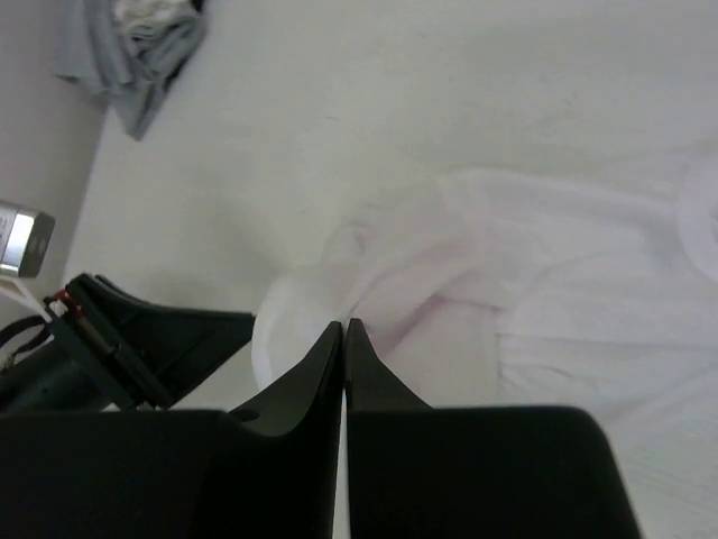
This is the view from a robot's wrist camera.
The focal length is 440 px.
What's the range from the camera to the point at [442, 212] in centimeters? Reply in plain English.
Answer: The point at [442, 212] sits about 31.2cm away.
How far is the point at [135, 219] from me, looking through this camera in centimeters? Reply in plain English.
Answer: It's roughly 52.7cm from the lens.
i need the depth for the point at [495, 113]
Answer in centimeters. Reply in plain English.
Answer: Looks like 31.0cm.
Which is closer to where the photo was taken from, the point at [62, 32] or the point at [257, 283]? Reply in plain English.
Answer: Closer: the point at [257, 283]
